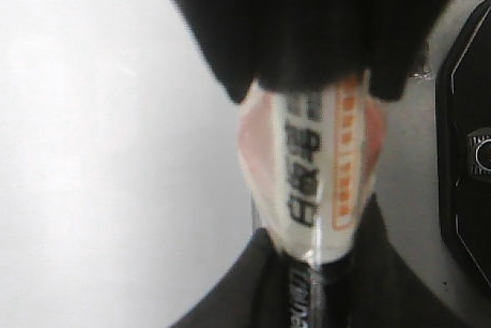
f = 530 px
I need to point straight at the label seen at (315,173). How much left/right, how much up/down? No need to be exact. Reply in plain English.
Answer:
That's 0 cm to the left and 4 cm up.
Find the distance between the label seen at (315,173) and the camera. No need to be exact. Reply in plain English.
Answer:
The depth is 9 cm.
